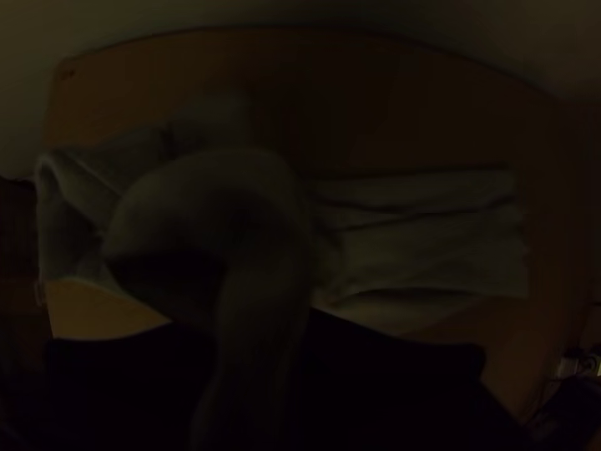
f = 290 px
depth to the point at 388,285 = 259 mm
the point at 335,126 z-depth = 316 mm
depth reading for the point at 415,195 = 284 mm
